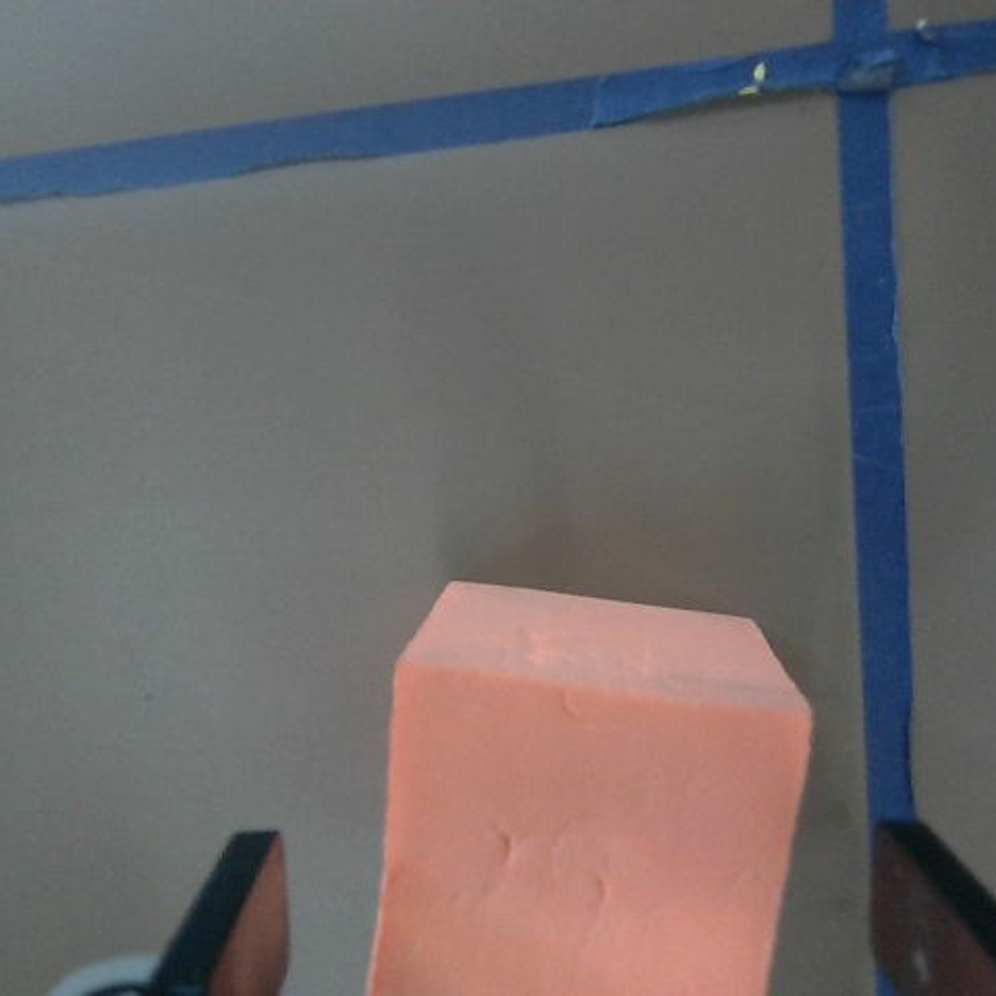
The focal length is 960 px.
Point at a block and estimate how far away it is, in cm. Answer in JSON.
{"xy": [600, 756], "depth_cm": 14.1}
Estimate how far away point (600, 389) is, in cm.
19.3
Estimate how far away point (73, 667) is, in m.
0.21
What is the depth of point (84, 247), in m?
0.20
